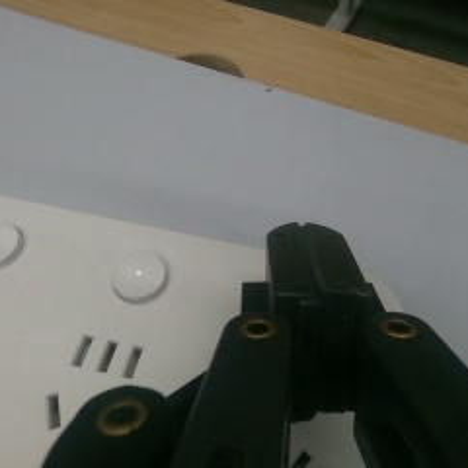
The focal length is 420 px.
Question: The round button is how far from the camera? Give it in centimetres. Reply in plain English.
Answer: Looks like 10.7 cm.

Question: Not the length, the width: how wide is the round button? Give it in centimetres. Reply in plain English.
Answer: That'd be about 1.4 cm.

